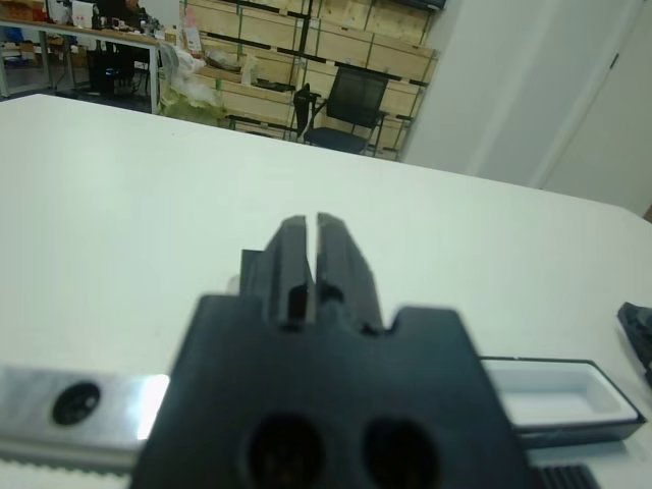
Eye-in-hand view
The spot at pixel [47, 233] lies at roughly 24.7 cm from the camera.
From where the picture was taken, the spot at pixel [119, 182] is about 34.6 cm away.
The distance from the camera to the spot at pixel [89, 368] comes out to 16.1 cm.
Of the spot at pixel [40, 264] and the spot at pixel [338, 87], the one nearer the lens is the spot at pixel [40, 264].
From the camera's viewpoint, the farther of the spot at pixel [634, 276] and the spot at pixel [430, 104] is the spot at pixel [430, 104].
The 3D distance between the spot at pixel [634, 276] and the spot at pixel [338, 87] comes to 226.0 cm.
